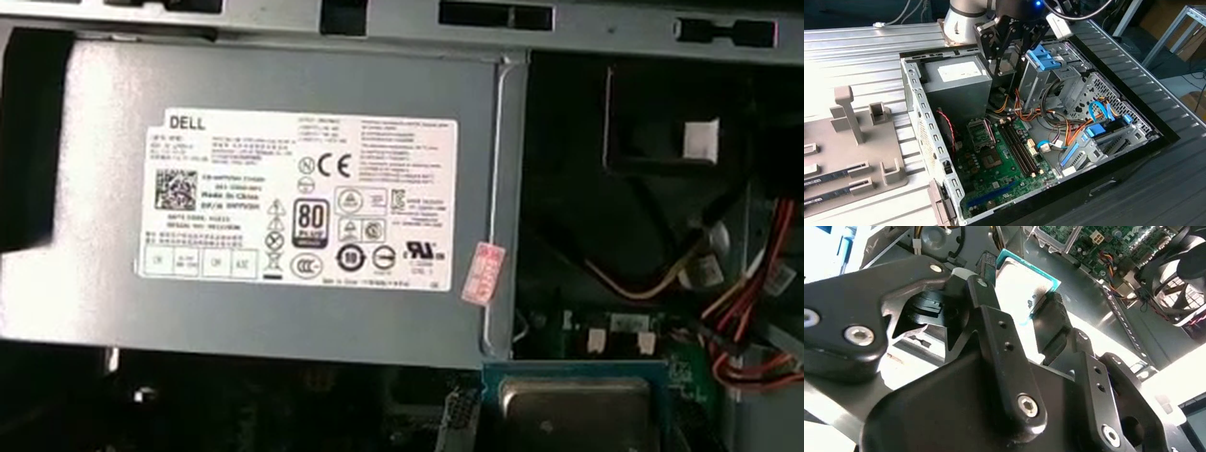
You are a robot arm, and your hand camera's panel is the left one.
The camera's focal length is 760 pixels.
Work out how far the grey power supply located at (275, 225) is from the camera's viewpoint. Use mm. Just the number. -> 187
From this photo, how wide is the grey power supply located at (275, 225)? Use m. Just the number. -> 0.076
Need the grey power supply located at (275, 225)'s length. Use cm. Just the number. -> 11.3
